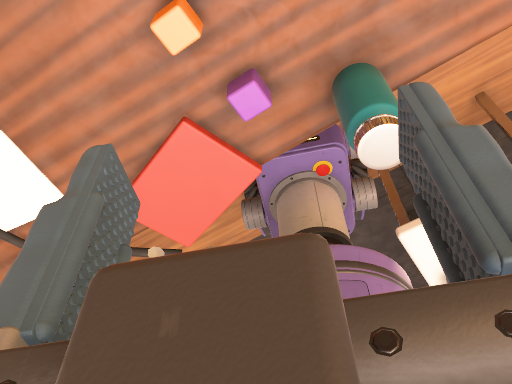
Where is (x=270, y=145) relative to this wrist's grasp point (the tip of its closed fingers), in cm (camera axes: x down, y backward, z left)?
(-5.3, -50.5, -2.0)

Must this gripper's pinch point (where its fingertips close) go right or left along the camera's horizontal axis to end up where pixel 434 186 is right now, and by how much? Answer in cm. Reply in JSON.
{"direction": "right", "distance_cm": 4.7}

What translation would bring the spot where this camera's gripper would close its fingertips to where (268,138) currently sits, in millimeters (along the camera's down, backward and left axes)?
(-62, -498, -17)

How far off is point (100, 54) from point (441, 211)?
0.547m

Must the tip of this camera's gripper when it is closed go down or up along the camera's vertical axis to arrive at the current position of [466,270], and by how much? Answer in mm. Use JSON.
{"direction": "down", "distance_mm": 33}

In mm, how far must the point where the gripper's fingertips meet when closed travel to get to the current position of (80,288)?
73

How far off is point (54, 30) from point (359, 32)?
0.373 metres

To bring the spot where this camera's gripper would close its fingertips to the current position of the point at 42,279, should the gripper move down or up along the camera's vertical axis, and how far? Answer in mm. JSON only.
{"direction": "down", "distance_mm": 35}

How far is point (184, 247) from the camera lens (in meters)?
1.813

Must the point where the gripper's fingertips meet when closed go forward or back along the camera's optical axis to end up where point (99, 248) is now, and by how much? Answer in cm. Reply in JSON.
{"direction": "back", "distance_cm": 2.7}

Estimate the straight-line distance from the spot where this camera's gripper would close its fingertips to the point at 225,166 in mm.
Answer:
507

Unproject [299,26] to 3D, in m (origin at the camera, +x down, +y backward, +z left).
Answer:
(-0.203, -0.558, -0.053)

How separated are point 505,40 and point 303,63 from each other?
102.6 centimetres

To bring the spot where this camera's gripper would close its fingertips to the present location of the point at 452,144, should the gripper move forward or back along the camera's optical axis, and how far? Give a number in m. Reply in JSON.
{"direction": "back", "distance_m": 0.044}

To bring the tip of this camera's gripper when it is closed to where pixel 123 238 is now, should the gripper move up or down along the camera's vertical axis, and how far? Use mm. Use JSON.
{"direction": "down", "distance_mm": 30}

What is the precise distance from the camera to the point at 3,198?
709 mm

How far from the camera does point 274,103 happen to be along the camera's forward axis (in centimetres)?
62.1

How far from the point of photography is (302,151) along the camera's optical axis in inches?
42.29

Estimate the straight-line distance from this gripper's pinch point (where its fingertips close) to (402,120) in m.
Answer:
0.048

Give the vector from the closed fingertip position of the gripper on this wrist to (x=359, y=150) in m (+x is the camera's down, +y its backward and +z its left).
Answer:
(-0.030, -0.333, -0.111)
